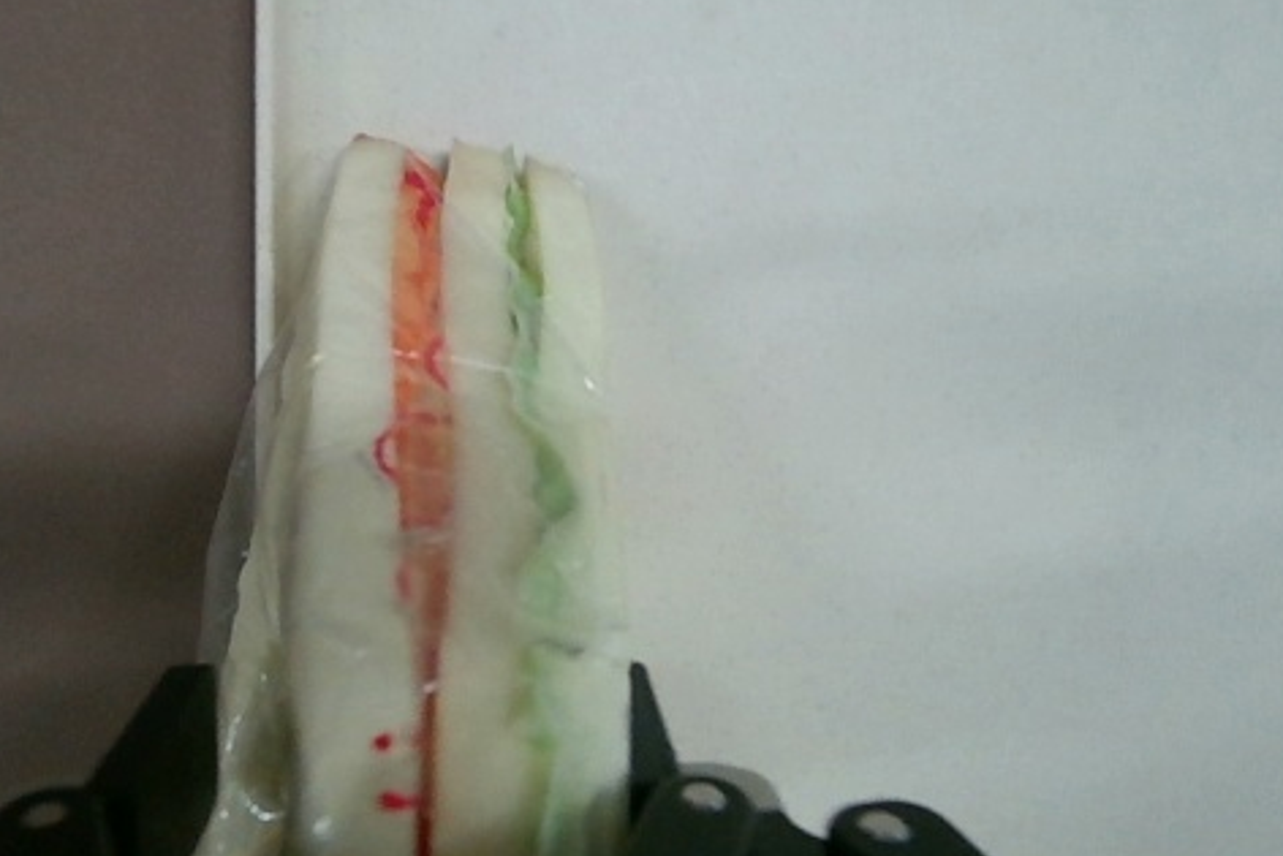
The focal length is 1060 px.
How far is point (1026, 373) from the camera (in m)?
0.236
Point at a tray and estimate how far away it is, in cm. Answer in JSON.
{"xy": [985, 123], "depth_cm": 23.8}
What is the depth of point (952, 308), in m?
0.234
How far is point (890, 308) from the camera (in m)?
0.233
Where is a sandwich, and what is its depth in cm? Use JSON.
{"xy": [422, 678], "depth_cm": 13.4}
